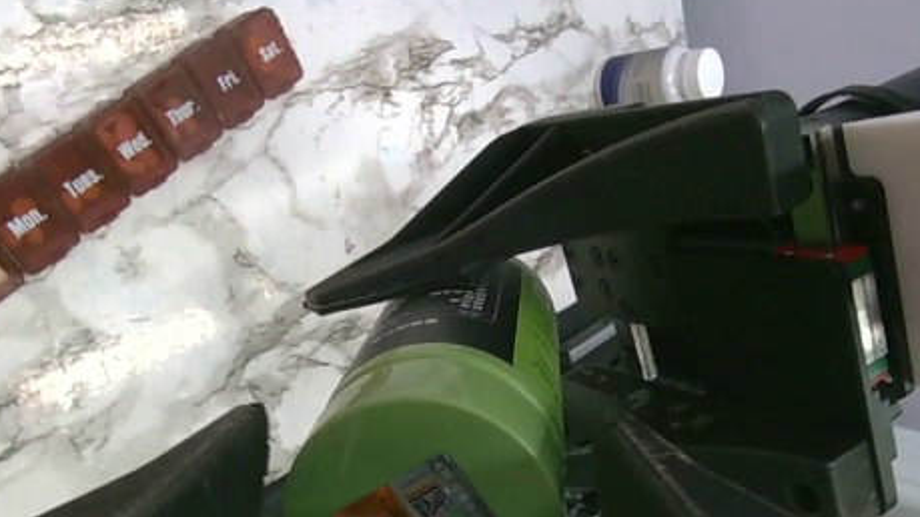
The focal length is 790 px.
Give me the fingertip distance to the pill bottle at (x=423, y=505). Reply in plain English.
The distance from the fingertips to the pill bottle at (x=423, y=505) is 1.9 centimetres.
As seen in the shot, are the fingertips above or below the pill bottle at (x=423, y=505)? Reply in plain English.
In the shot, the fingertips are above the pill bottle at (x=423, y=505).
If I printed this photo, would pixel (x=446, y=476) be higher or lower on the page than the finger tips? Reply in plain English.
Pixel (x=446, y=476) is lower in the photo.
